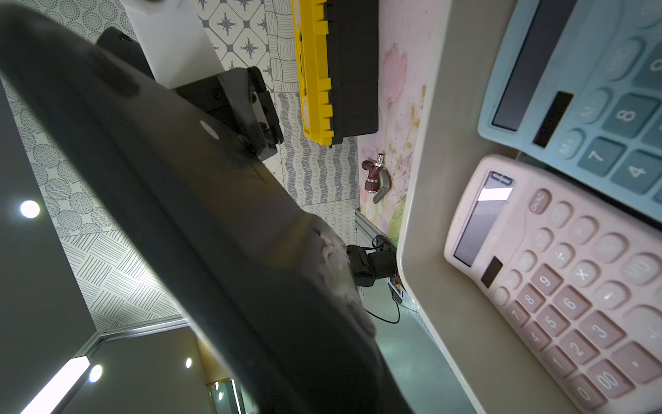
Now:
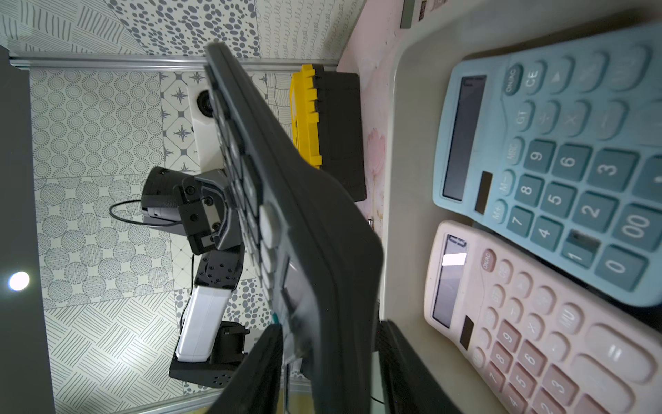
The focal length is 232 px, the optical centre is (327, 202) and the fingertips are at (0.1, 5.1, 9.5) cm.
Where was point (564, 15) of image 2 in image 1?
out of view
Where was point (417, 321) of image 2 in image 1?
[435, 259]
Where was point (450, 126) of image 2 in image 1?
[523, 29]
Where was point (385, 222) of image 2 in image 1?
[416, 156]
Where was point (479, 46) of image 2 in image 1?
out of view
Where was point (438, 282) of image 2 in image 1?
[466, 222]
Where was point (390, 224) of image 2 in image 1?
[422, 157]
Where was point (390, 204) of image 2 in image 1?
[425, 135]
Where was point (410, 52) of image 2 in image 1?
out of view
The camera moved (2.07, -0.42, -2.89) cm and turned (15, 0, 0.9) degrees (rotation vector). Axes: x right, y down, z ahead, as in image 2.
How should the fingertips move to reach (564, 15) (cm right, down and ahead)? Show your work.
Match in image 1: out of view, so can't triangulate
Estimated depth ≈ 11.9 cm
Right of the camera ≈ 12.2 cm
Down from the camera ≈ -9.0 cm
Offset = (right, down, depth) - fingertips = (12.2, -9.0, 11.9) - (0.1, 5.1, 9.5) = (12.1, -14.1, 2.4) cm
Would the fingertips close on that exact spot? no
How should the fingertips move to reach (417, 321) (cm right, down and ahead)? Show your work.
Match in image 1: (435, 259)
Lens distortion: small
Without the rotation = (435, 259) rotated by (-15, 0, -0.9) degrees = (448, 328)
Parallax in x = 448 - 417 = 31 px
Pixels from centre = 448 - 327 = 121 px
Depth = (focal length × move right - pixels from centre × move ahead) / parallax = (232 × 2.07 - 121 × (-2.89)) / 31 = (480.24 - (-349.69)) / 31 = 829.93 / 31 = 26.8 cm
Right of the camera ≈ 10.4 cm
Down from the camera ≈ 12.9 cm
Offset = (right, down, depth) - fingertips = (10.4, 12.9, 26.8) - (0.1, 5.1, 9.5) = (10.3, 7.8, 17.3) cm
Would the fingertips close on that exact spot? no
